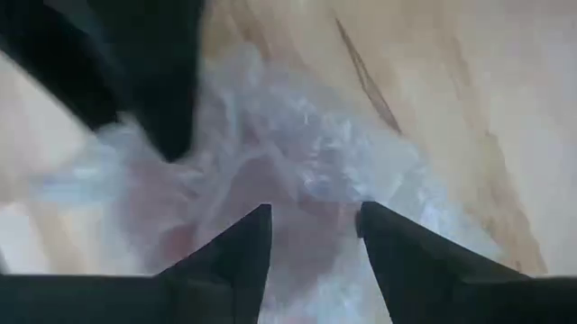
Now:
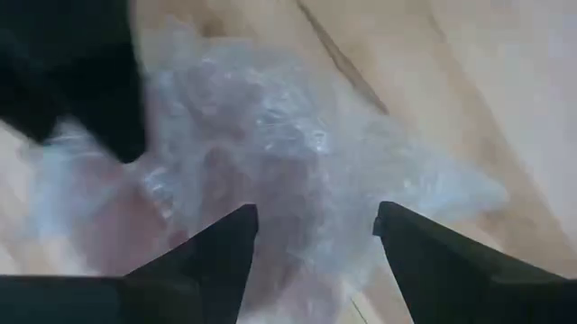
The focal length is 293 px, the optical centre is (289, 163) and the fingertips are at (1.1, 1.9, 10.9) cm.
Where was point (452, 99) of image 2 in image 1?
[465, 132]
